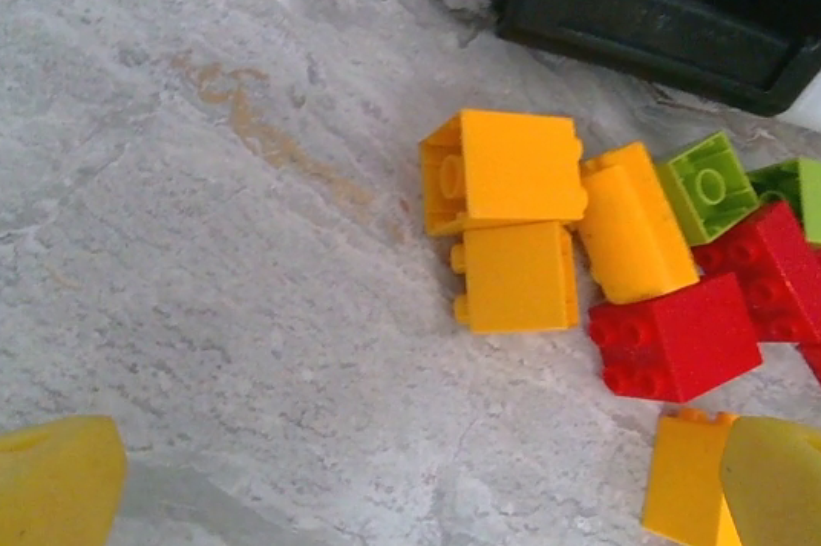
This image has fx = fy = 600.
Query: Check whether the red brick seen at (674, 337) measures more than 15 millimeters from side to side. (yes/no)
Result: yes
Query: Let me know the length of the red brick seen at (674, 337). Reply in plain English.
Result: The longest side of the red brick seen at (674, 337) is approximately 49 millimeters.
